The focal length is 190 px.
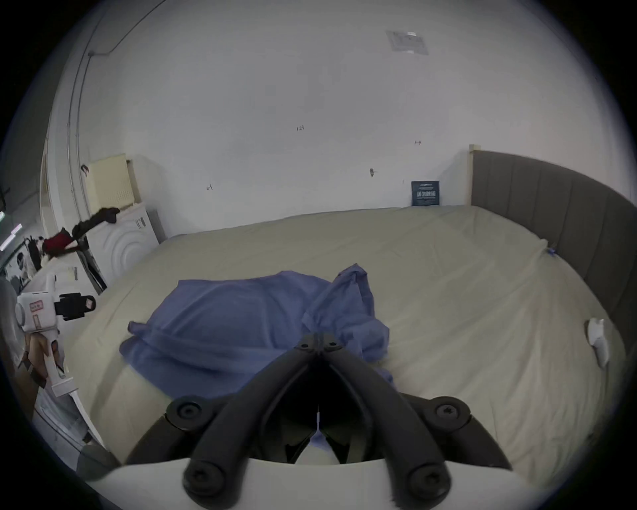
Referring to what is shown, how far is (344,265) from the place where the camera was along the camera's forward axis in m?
0.48

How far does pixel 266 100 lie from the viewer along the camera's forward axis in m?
0.75

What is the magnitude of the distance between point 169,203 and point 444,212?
5.721 ft

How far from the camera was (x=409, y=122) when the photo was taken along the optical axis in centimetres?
74.6

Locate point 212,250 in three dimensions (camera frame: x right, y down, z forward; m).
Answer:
(-0.456, -0.022, 0.729)

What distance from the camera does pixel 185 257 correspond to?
0.71 m

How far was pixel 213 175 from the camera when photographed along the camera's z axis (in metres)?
0.97

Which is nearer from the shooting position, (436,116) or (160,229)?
(436,116)

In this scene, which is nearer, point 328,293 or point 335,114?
point 328,293

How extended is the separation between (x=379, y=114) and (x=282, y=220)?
75.0 cm

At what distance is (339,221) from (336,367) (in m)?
0.75

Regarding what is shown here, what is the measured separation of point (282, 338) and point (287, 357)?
0.23m

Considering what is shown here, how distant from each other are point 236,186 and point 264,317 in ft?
3.06

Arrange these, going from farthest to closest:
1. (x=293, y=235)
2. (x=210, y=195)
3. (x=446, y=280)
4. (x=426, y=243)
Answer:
(x=210, y=195) > (x=293, y=235) > (x=426, y=243) > (x=446, y=280)

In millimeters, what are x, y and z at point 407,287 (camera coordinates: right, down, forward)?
(190, 68, 372)

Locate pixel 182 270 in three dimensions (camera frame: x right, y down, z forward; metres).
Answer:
(-0.525, 0.060, 0.600)

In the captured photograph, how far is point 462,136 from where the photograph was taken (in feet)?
2.35

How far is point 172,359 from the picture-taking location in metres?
0.26

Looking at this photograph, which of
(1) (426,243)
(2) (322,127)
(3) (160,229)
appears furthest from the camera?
(3) (160,229)

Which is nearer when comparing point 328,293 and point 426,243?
point 328,293

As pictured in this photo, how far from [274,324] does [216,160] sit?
1.07 m

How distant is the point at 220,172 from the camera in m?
0.96

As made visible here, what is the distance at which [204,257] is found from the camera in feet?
2.23
